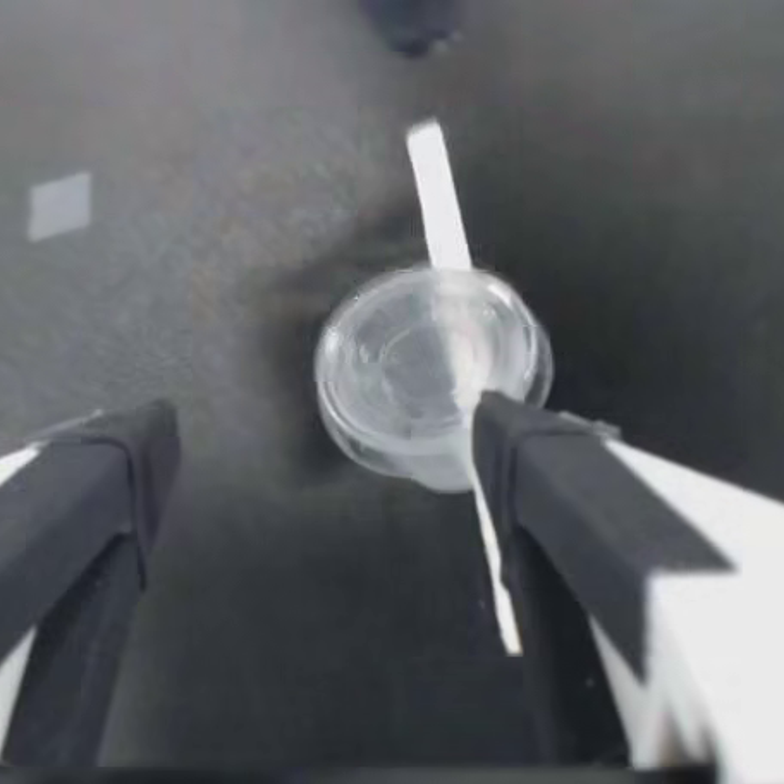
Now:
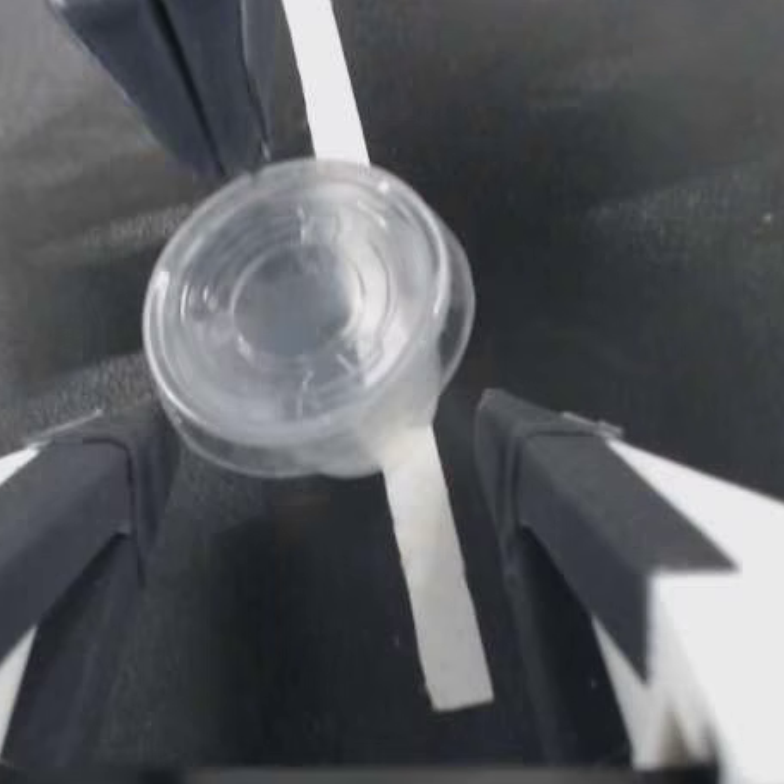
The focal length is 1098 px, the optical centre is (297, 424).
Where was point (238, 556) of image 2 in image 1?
[363, 547]
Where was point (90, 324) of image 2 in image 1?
[255, 376]
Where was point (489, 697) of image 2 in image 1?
hidden
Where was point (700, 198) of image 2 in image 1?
[716, 314]
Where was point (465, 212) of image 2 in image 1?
[542, 313]
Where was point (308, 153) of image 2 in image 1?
[429, 265]
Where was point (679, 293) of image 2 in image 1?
[697, 380]
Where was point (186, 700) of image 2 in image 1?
[321, 646]
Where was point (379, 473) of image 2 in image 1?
[470, 494]
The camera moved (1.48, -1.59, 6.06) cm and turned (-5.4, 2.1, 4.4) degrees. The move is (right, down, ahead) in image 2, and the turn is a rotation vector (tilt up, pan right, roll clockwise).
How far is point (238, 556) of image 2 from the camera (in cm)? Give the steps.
Match in image 1: (363, 547)
Lens distortion: small
With the camera's turn undone = (363, 547) rotated by (5.4, -2.1, -4.4) degrees = (328, 439)
Shift in y = 439 - 556 = -117 px
Pixels from centre = 439 - 424 = 15 px
Depth = (focal length * move down - pixels from centre * move ahead) / shift = (1098 * (-1.59) - 15 * 6.06) / (-117) = (-1745.82 - 90.9) / (-117) = -1836.72 / (-117) = 15.7 cm
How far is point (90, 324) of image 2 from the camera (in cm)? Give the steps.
Match in image 1: (255, 376)
Lens distortion: small
With the camera's turn undone = (255, 376) rotated by (5.4, -2.1, -4.4) degrees = (207, 276)
Shift in x = 207 - 90 = 117 px
Pixels from centre = 207 - 297 = -90 px
Depth = (focal length * move right - pixels from centre * move ahead) / shift = (1098 * 1.48 - (-90) * 6.06) / 117 = (1625.04 - (-545.4)) / 117 = 2170.44 / 117 = 18.6 cm
